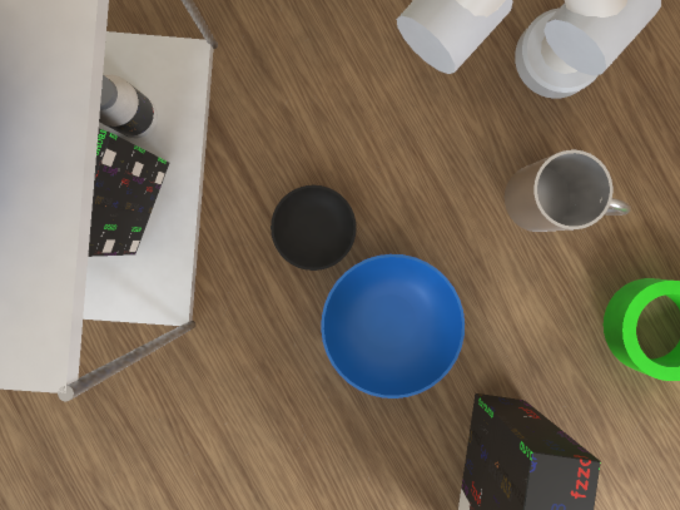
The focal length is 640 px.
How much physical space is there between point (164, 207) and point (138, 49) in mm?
171

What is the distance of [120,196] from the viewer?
22.77 inches

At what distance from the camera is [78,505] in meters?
0.707

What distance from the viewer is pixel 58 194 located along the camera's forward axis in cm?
37.5

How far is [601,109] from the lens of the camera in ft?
2.319

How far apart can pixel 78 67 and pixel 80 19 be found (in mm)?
28

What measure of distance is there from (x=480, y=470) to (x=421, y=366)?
0.118m

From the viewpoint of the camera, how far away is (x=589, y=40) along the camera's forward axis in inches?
21.72

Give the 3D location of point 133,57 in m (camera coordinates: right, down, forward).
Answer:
(-0.221, -0.211, 0.685)

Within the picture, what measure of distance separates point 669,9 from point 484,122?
24.5 centimetres

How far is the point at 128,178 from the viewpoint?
1.904ft

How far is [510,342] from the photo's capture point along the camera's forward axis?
709 mm

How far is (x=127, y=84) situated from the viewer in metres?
0.603

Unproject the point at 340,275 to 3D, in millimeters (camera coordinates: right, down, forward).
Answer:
(0, 22, 707)

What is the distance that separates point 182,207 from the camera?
68.7cm

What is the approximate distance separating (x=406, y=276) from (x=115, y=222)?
300mm

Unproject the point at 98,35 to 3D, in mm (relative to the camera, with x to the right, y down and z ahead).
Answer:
(-143, -130, 379)

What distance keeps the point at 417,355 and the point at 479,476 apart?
0.136 metres
